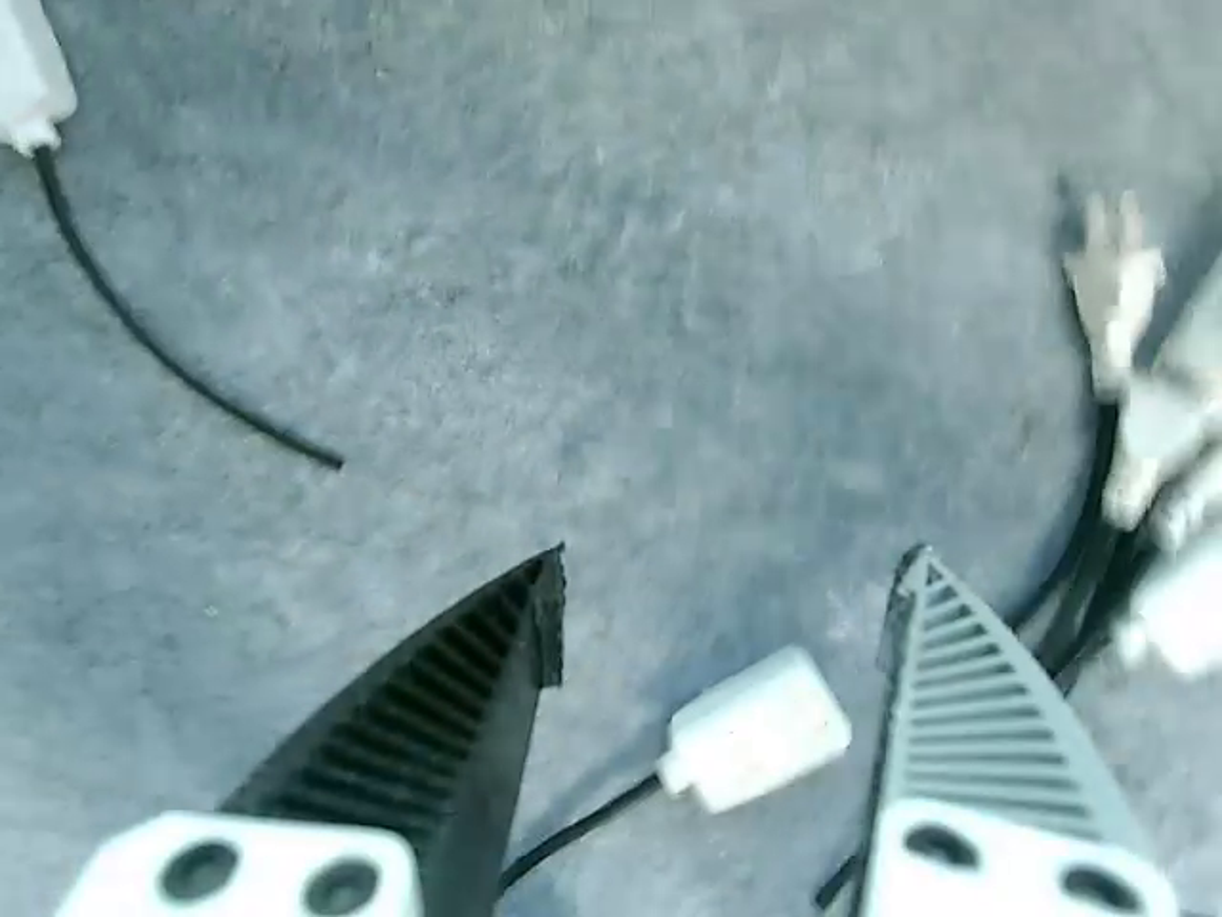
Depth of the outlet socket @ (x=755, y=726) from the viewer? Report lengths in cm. 25.0
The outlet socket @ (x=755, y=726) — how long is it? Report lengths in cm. 6.0
